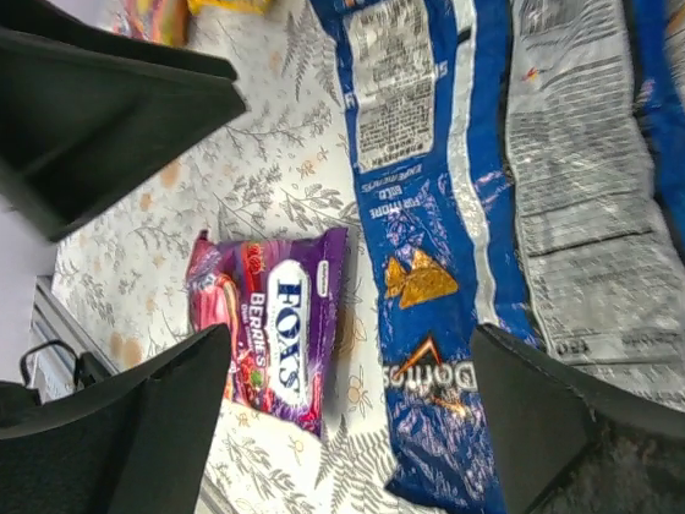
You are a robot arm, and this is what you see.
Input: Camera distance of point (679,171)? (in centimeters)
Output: Around 17 cm.
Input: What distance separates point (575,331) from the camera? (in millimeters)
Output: Estimated at 196 mm.
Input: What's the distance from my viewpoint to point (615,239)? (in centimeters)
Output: Roughly 18 cm from the viewpoint.
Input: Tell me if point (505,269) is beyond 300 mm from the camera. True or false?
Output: False
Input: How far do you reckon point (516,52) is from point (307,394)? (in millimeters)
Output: Roughly 228 mm.
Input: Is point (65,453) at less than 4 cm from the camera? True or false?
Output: False
